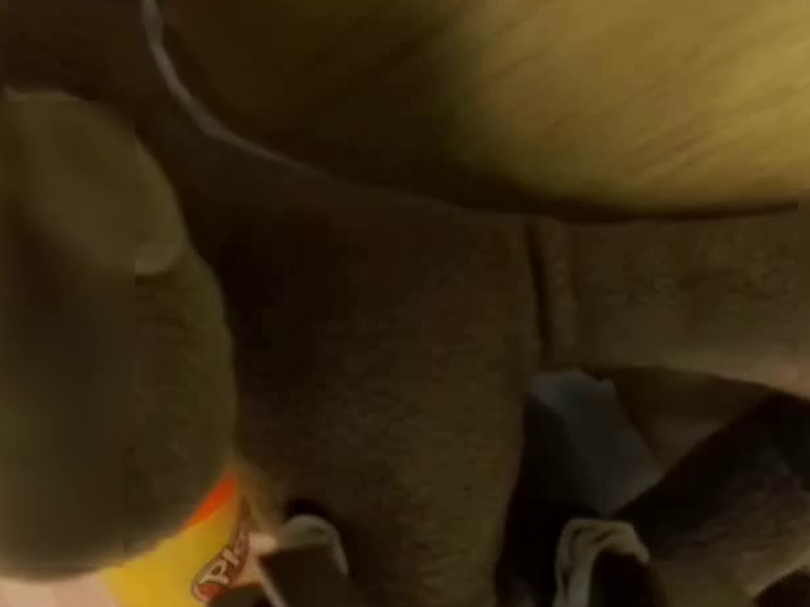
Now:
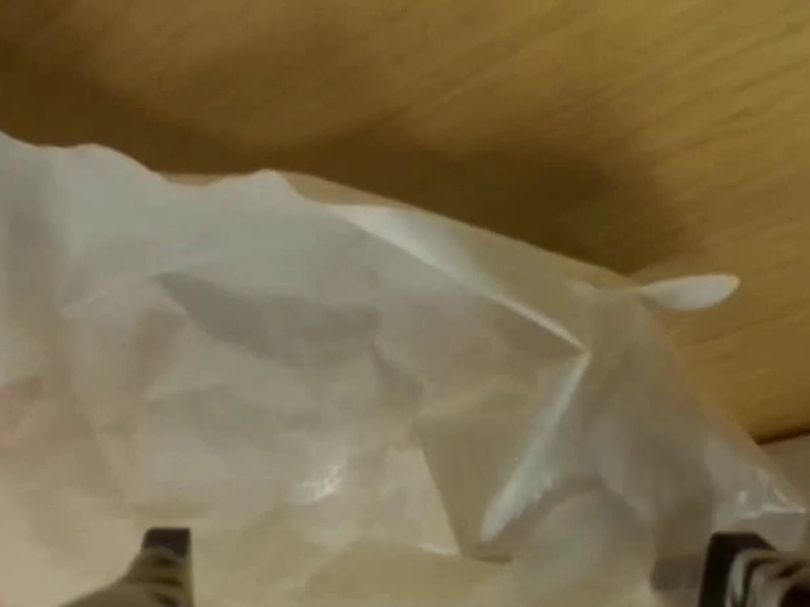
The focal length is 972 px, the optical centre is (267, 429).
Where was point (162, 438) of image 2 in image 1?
out of view
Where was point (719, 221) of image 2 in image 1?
out of view
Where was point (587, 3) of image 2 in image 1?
out of view
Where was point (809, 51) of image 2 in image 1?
out of view
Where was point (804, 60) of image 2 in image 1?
out of view
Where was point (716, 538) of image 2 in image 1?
on the gripper
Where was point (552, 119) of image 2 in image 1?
out of view
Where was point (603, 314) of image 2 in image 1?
out of view
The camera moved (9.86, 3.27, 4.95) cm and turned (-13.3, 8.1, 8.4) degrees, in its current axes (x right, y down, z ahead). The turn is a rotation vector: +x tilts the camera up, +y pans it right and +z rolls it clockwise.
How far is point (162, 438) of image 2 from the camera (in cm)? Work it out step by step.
Match in image 1: out of view, so can't triangulate
Estimated depth: about 23.9 cm
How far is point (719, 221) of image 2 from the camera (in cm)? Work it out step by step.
Match in image 1: out of view, so can't triangulate
Estimated depth: about 18.1 cm
